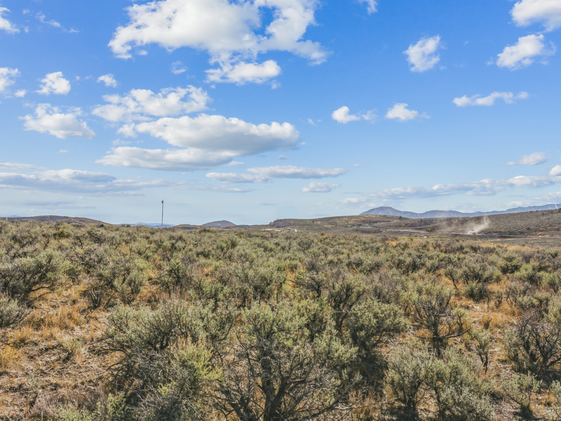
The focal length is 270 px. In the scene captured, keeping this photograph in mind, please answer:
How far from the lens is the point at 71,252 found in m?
9.79

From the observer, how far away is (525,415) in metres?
4.38

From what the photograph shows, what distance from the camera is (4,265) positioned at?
20.7ft

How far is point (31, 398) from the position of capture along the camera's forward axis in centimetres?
394

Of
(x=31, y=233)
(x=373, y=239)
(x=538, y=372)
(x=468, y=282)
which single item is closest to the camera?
(x=538, y=372)

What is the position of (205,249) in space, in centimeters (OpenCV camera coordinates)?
(-413, 219, 1432)

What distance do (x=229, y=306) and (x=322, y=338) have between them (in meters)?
1.88

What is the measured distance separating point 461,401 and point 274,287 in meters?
5.12

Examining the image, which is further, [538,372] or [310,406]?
[538,372]

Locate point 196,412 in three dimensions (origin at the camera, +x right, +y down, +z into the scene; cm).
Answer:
(-101, 243, 314)

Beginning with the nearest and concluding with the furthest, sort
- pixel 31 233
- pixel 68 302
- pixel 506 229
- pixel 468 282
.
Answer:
pixel 68 302 → pixel 468 282 → pixel 31 233 → pixel 506 229

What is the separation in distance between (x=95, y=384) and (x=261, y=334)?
295 cm

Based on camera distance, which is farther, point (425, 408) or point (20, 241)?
point (20, 241)

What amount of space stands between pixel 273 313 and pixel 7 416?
3.93 meters

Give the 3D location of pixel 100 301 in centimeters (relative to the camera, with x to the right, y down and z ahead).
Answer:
(-512, 260, 735)

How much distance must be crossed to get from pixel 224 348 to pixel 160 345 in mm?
1159

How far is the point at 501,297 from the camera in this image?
31.1 ft

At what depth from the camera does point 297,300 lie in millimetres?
6675

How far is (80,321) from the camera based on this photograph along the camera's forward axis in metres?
6.30

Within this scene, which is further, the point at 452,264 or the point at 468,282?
the point at 452,264

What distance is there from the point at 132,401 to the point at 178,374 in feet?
3.71

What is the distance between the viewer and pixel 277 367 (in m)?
3.57

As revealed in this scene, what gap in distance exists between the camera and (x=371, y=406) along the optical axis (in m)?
4.34
